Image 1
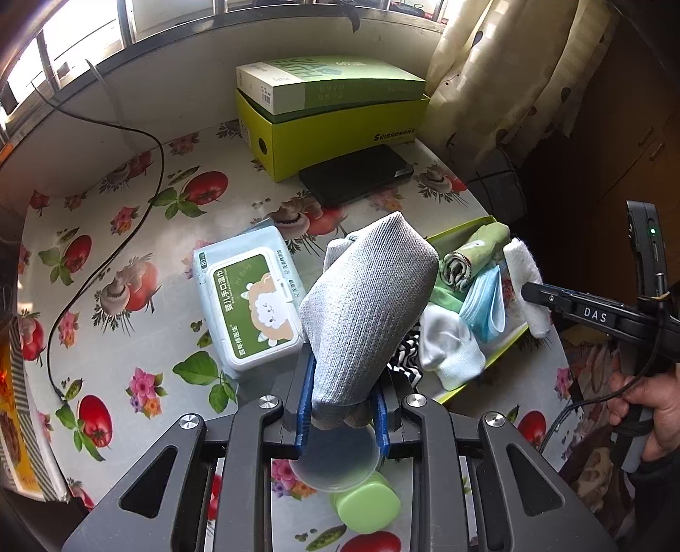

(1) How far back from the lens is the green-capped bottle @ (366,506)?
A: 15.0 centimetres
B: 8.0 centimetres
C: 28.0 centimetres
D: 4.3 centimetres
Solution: A
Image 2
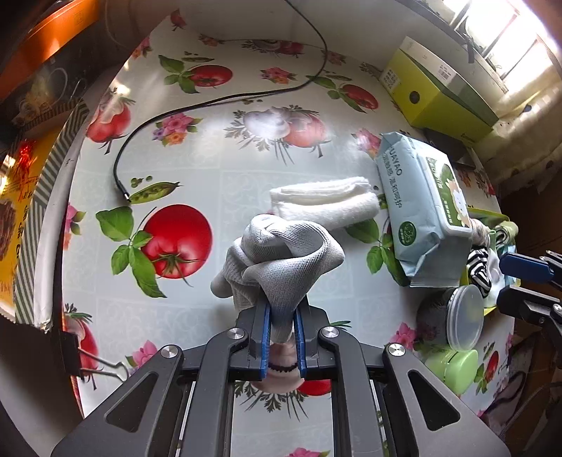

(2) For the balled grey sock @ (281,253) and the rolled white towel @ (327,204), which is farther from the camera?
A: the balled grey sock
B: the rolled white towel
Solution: B
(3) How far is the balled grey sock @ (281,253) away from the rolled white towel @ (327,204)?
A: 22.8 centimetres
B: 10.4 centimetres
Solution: B
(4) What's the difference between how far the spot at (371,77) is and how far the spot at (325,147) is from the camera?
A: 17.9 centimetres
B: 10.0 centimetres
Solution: B
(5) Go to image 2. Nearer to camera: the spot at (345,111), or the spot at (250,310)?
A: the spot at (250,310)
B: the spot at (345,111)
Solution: A
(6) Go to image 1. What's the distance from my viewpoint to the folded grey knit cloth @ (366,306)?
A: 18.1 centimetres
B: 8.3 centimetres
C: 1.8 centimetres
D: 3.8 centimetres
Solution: B
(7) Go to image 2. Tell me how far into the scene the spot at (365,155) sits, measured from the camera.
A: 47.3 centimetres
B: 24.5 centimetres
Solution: B
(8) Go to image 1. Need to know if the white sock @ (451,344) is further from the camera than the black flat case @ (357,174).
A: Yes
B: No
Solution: B
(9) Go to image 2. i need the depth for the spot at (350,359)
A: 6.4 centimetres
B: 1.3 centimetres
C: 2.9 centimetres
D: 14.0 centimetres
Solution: A
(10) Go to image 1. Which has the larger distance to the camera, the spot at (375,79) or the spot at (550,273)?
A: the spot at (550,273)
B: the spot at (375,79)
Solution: A
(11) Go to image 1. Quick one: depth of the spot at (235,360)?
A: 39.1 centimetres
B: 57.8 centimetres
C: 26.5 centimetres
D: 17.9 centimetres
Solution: D
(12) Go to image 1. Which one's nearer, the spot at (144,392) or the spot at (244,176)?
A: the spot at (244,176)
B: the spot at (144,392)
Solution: B
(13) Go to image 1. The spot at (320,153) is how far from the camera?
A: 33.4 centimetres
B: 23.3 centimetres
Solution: A
